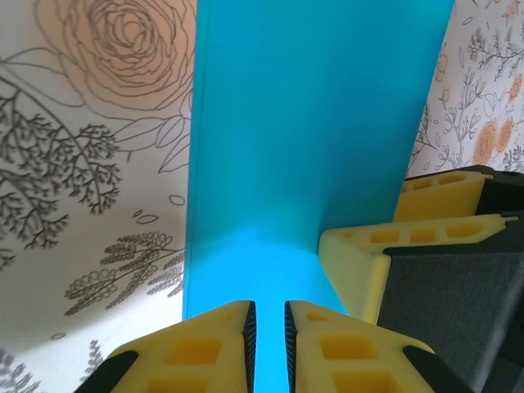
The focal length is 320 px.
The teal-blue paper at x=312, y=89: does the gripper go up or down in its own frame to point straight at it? Up
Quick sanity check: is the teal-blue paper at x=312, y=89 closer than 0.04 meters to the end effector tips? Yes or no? No
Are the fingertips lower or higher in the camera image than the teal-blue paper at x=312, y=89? Lower
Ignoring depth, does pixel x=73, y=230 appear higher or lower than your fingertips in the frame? Higher
